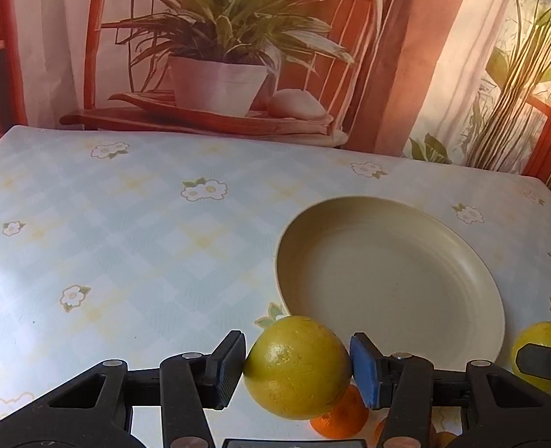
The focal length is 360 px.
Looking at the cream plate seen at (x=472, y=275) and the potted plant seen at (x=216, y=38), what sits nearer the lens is the cream plate.
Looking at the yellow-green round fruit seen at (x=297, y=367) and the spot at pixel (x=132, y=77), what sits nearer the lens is the yellow-green round fruit seen at (x=297, y=367).
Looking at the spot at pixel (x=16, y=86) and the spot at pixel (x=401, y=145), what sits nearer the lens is the spot at pixel (x=16, y=86).
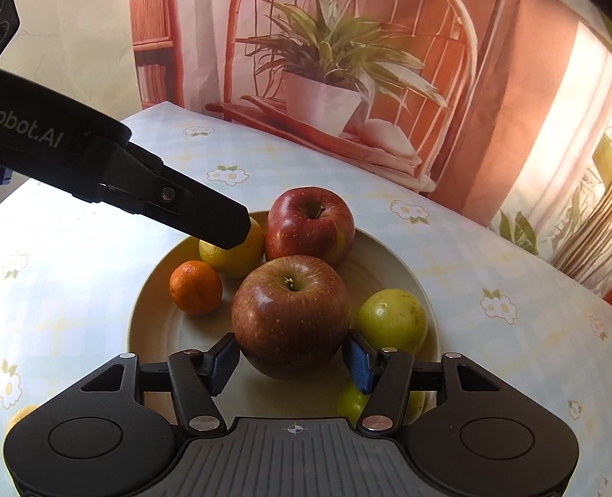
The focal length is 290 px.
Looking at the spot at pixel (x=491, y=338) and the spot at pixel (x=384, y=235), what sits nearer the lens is the spot at pixel (x=491, y=338).
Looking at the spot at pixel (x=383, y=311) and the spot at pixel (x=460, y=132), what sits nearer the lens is the spot at pixel (x=383, y=311).
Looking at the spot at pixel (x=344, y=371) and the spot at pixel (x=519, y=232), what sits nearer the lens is the spot at pixel (x=344, y=371).
